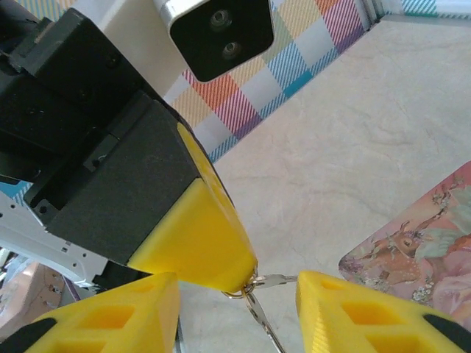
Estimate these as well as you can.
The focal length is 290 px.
[request] Camera-to-key at [247, 296] range? Measure in cm. Number only.
[reply] 11
